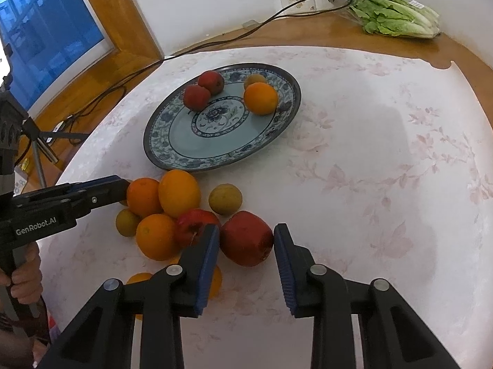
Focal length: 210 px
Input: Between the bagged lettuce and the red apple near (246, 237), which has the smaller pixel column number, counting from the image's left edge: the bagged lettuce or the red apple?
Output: The red apple.
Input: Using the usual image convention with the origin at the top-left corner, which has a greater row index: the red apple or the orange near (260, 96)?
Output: The red apple.
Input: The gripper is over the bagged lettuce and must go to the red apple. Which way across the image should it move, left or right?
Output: Left.
